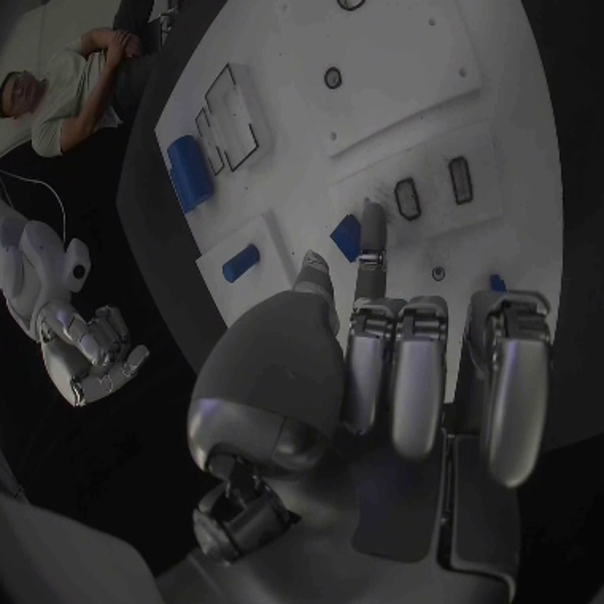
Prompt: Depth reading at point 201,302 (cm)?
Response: 35.9 cm

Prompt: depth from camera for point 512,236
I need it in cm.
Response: 9.9 cm

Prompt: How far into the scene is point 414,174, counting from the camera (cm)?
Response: 11.4 cm

